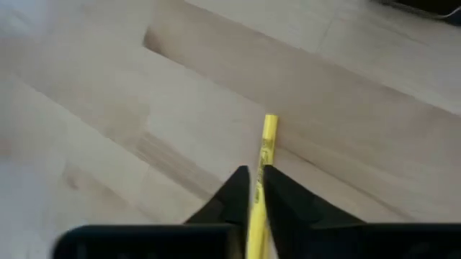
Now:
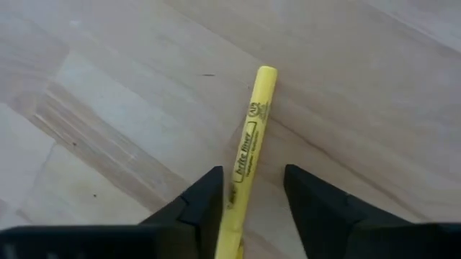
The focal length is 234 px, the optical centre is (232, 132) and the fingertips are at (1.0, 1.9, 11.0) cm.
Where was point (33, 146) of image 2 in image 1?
[139, 168]
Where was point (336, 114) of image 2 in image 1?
[321, 140]
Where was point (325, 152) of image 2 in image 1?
[316, 165]
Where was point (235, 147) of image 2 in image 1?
[256, 166]
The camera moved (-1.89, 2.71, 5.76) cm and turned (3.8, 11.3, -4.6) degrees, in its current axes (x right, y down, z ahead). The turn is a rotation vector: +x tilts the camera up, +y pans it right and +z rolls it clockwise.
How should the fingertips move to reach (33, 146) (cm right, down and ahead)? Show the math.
Same point in image 1: (139, 168)
Lens distortion: too large to triangulate
Depth by eye ≈ 11.3 cm
Right of the camera = (x - centre x) * depth / focal length = (33 - 232) * 11.3 / 234 = -9.6 cm
Down from the camera = (y - centre y) * depth / focal length = (146 - 132) * 11.3 / 234 = 0.7 cm
From the fingertips = (right, down, depth) - fingertips = (-9.6, 0.7, 11.3) - (1.0, 1.9, 11.0) = (-10.6, -1.2, 0.3) cm
Between the fingers? no
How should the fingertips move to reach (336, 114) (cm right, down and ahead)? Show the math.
Same point in image 1: (321, 140)
Lens distortion: small
Without the rotation = (321, 140) rotated by (-3.8, -11.3, 4.6) degrees = (270, 160)
Parallax in x = 270 - 336 = -66 px
Pixels from centre = 270 - 232 = 38 px
Depth = (focal length * move right - pixels from centre * move ahead) / parallax = (234 * (-1.89) - 38 * 5.76) / (-66) = (-442.26 - 218.88) / (-66) = -661.14 / (-66) = 10.0 cm
Right of the camera = (x - centre x) * depth / focal length = (336 - 232) * 10.0 / 234 = 4.4 cm
Down from the camera = (y - centre y) * depth / focal length = (114 - 132) * 10.0 / 234 = -0.8 cm
From the fingertips = (right, down, depth) - fingertips = (4.4, -0.8, 10.0) - (1.0, 1.9, 11.0) = (3.4, -2.7, -1.0) cm
Between the fingers? no
